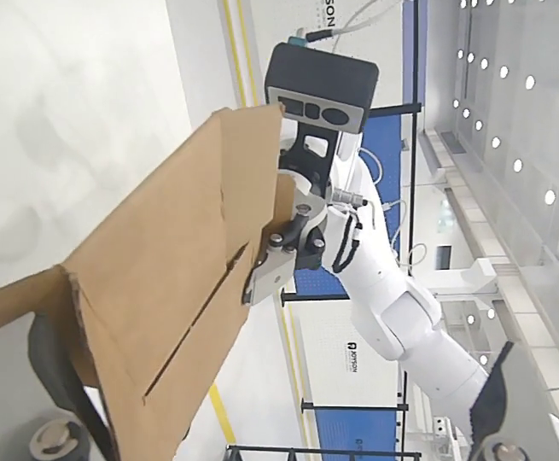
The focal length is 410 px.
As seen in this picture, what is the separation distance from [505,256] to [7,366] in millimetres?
6885

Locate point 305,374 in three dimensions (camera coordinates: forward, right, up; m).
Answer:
(3.852, 0.250, -1.396)

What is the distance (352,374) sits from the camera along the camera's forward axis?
3754 mm

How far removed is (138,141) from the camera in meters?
0.520

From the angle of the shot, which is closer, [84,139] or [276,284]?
[276,284]

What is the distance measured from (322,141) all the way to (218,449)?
2.146 m

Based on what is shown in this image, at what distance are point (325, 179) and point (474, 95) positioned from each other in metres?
7.647

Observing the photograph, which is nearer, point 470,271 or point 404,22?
point 404,22

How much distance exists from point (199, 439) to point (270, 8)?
8.345 feet

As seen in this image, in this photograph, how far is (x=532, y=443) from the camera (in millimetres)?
78

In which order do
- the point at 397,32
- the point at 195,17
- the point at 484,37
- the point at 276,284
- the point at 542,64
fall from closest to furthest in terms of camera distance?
the point at 276,284 → the point at 195,17 → the point at 397,32 → the point at 542,64 → the point at 484,37

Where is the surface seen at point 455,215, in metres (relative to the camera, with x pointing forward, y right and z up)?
(6.582, 2.785, 0.244)

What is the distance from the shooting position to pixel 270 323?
126.26 inches

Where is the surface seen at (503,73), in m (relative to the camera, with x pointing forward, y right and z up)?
(6.585, 3.375, 2.350)

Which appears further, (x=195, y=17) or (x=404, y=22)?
(x=404, y=22)

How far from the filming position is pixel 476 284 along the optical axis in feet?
19.212

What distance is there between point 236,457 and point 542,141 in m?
5.661

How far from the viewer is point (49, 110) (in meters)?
0.375

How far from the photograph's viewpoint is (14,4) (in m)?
0.347

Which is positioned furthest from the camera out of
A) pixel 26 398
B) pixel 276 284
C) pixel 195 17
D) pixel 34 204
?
pixel 195 17

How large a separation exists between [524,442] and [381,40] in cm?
290.8

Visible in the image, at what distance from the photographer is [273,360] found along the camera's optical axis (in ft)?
10.334

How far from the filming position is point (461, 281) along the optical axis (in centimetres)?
597.6
